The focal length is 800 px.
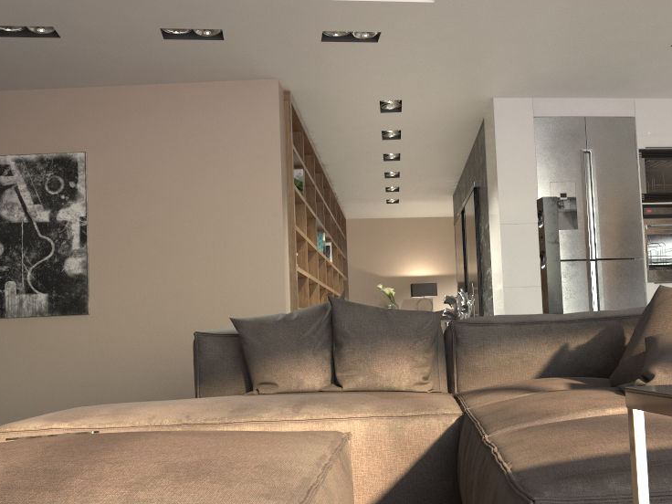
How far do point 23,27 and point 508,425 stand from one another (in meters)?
4.16

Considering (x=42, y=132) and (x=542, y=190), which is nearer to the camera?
(x=42, y=132)

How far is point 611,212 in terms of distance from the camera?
6445mm

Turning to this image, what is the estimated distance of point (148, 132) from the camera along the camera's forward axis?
5.93 m

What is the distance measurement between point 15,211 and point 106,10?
1944 millimetres

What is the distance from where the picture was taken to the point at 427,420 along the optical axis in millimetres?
2536

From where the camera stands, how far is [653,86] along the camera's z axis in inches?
246

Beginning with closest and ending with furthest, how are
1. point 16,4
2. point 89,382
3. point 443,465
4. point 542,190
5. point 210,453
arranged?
1. point 210,453
2. point 443,465
3. point 16,4
4. point 89,382
5. point 542,190

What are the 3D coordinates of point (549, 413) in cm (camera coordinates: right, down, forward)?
(53, 40, 196)

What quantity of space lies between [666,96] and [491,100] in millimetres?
1463

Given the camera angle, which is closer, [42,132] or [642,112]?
[42,132]

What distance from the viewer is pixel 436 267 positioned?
1307 cm

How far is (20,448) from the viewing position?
163 cm

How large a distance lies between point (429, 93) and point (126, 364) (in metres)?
3.06

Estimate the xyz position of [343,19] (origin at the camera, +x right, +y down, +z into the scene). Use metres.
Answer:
(0.05, -1.38, 4.82)

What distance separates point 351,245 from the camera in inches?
512

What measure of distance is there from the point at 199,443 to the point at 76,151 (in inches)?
186

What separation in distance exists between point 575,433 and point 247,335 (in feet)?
5.97

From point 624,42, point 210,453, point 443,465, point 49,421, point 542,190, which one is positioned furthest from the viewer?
point 542,190

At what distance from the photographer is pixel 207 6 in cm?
461

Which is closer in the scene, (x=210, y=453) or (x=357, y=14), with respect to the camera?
(x=210, y=453)

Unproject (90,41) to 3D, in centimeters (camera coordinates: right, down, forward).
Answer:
(-150, -129, 511)

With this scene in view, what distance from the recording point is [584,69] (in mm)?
5813
